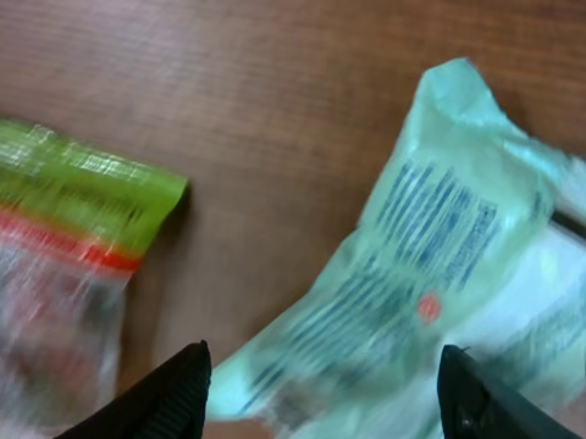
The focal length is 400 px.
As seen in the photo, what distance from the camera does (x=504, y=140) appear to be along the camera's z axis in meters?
0.10

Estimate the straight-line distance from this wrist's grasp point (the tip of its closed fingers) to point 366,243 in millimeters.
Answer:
34

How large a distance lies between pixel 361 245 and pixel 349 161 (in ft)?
0.08

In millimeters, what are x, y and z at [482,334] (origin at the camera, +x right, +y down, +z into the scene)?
(48, 29, 97)

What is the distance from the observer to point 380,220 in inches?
4.17

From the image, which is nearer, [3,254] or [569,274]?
[569,274]

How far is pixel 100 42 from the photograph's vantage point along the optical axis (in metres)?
0.13

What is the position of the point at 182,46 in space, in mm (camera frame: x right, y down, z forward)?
(-33, -52, 122)

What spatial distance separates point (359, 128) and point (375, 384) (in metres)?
0.07

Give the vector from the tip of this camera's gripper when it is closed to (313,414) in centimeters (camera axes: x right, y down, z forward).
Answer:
(-0.1, 2.0, 1.6)

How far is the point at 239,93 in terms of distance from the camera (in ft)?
0.40

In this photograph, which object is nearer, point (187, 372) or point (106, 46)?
point (187, 372)

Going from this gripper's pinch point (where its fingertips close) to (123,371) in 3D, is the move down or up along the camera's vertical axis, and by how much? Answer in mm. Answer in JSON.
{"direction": "down", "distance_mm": 24}

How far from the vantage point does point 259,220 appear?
0.13 metres

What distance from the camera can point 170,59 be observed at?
123 millimetres

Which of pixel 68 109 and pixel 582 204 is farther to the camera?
pixel 68 109

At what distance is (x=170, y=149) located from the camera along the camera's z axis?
131mm

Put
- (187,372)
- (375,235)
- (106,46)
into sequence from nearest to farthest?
1. (187,372)
2. (375,235)
3. (106,46)

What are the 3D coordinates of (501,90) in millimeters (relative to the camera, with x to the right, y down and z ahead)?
(56, -35, 102)

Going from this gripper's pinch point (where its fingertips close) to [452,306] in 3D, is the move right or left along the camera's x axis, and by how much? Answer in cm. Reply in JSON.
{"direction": "right", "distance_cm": 3.4}

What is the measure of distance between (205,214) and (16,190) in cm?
5.7

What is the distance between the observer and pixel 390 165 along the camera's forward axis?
10.8 centimetres

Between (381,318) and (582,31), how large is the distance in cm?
9.1

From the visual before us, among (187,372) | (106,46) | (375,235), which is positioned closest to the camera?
(187,372)

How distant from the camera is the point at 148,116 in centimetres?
13.0

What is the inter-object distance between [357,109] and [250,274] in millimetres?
64

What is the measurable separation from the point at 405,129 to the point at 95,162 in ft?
0.33
